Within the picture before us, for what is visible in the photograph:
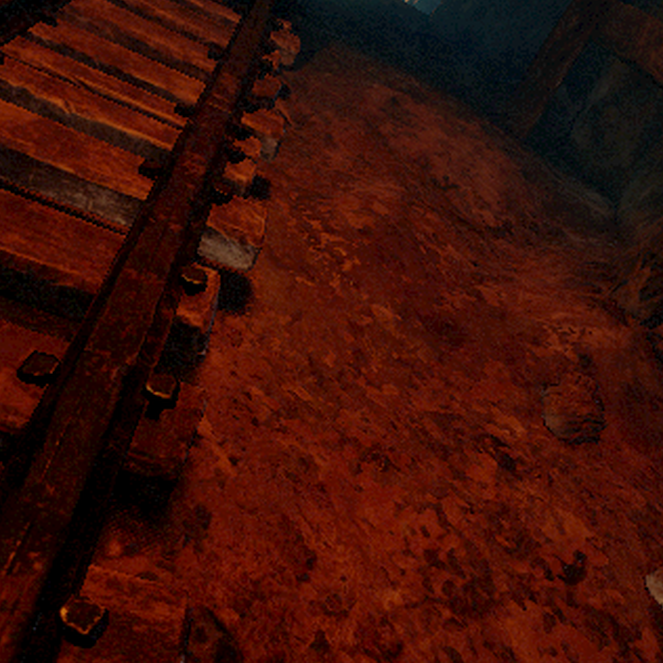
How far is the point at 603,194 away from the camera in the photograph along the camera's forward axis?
5.28m

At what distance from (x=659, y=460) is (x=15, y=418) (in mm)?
1900

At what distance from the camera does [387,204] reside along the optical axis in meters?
2.91

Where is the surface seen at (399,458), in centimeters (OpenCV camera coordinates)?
(16, 32, 164)

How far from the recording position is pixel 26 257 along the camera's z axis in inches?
51.8

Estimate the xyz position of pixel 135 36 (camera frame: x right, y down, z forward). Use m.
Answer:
(-0.74, -1.09, 2.58)

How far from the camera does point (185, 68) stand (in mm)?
2642

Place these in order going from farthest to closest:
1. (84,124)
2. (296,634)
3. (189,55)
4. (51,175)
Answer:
(189,55), (84,124), (51,175), (296,634)

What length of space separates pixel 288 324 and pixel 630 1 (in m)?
5.49

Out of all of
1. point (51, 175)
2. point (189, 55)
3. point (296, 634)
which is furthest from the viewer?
point (189, 55)

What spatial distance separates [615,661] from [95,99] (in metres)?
1.97

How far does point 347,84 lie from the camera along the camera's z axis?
13.7 ft

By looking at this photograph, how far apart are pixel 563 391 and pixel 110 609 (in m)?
1.61

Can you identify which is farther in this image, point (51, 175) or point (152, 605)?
point (51, 175)

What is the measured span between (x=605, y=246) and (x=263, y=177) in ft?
6.27

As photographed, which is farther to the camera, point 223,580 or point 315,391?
point 315,391

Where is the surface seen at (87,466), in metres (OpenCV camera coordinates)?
(-0.34, 0.19, 0.89)

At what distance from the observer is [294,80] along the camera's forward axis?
3996 millimetres

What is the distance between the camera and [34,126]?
5.65 ft

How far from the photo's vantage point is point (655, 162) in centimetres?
442

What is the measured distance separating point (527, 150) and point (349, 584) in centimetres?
408

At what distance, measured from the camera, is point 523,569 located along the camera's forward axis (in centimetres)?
149
